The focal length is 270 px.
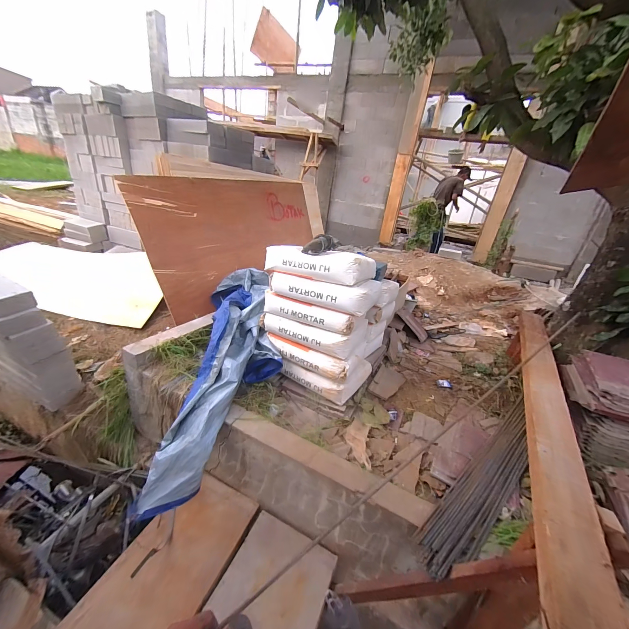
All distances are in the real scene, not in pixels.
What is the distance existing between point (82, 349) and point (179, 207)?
1332mm

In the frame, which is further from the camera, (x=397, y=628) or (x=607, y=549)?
(x=397, y=628)

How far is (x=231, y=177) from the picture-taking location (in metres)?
2.385

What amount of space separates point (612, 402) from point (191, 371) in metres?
1.943

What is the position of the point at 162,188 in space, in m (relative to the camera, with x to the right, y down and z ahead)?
(-1.075, -0.892, 1.941)

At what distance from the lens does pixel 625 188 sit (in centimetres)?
122.2

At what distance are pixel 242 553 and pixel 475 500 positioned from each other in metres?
0.990

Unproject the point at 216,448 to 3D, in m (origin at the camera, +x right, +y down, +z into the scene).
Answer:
(-0.498, 0.680, 1.391)

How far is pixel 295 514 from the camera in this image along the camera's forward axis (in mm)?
1253

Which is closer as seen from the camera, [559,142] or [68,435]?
[559,142]

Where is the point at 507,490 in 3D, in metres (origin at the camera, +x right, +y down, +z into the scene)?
(0.771, 0.705, 1.100)

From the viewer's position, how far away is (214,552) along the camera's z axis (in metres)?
1.157

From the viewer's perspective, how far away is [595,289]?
134.6 cm

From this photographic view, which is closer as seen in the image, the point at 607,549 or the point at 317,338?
the point at 607,549

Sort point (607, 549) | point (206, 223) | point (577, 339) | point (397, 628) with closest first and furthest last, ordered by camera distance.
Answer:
point (607, 549) < point (397, 628) < point (577, 339) < point (206, 223)

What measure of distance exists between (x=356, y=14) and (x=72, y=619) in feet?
9.981

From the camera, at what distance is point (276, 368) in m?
1.468

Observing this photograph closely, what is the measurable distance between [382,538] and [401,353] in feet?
4.048

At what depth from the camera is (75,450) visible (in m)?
1.604

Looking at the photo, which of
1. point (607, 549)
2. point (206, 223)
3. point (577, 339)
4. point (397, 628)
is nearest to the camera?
point (607, 549)

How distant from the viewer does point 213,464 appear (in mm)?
1448

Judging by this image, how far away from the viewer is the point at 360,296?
4.176 ft

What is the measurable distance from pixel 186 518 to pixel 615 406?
6.162 ft
